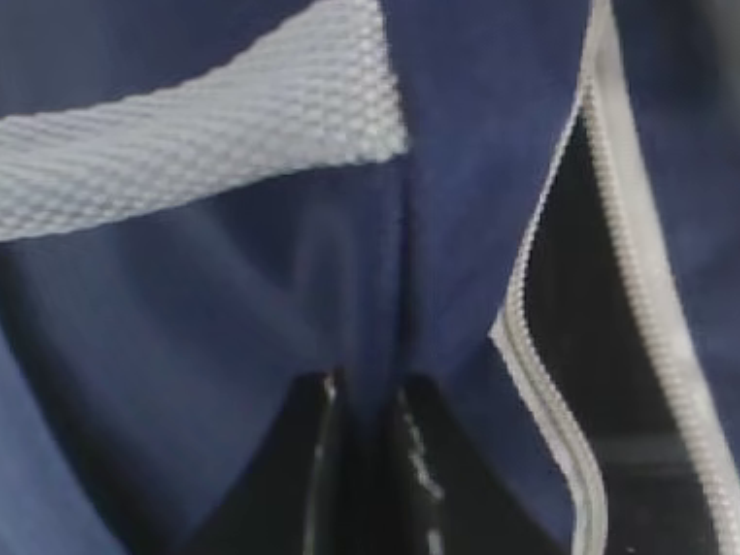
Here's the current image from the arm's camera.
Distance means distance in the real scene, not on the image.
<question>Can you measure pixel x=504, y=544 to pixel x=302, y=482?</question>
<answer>2 cm</answer>
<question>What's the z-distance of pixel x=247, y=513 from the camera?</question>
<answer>9 cm</answer>
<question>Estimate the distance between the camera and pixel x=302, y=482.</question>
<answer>10 cm</answer>
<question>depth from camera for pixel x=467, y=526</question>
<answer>9 cm</answer>
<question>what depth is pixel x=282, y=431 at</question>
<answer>10 cm</answer>
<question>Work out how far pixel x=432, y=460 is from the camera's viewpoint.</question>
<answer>10 cm</answer>
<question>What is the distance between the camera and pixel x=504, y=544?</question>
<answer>9 cm</answer>
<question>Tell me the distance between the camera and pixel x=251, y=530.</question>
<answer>9 cm</answer>
